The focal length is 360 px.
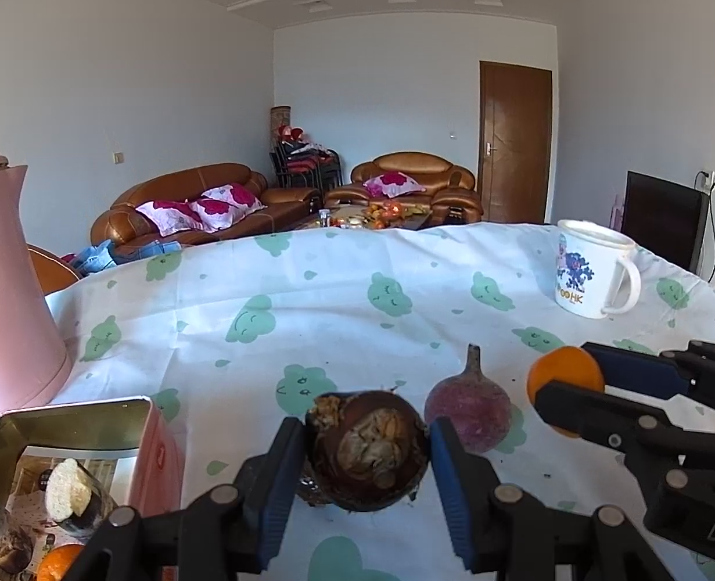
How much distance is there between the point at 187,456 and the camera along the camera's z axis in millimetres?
186

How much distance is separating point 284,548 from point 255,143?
444.5 centimetres

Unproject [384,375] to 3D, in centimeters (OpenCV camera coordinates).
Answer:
(2.0, 6.4, 26.3)

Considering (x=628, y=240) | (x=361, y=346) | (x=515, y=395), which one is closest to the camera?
(x=515, y=395)

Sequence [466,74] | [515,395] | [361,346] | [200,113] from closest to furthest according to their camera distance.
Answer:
[515,395]
[361,346]
[200,113]
[466,74]

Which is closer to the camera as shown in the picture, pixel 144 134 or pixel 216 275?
pixel 216 275

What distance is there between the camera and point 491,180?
3923mm

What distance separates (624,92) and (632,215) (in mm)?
1399

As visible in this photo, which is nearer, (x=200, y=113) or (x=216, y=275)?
(x=216, y=275)

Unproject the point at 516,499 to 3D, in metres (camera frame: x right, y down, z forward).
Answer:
(0.037, 0.048, 0.066)

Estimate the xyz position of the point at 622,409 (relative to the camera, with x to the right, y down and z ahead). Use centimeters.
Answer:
(9.0, 3.7, 9.0)

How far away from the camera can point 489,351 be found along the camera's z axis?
0.284 metres

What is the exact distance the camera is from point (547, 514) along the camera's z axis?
0.194ft

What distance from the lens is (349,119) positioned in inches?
159.89

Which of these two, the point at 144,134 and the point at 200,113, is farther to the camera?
the point at 200,113

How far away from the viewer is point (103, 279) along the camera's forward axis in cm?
34.3

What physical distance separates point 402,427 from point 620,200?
2.386m

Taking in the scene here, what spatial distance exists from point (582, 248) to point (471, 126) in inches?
160.40

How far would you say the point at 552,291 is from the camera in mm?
402

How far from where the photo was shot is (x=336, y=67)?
3839 mm

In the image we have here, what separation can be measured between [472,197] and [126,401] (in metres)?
3.555

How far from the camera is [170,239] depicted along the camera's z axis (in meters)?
1.924

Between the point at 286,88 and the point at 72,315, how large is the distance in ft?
15.415
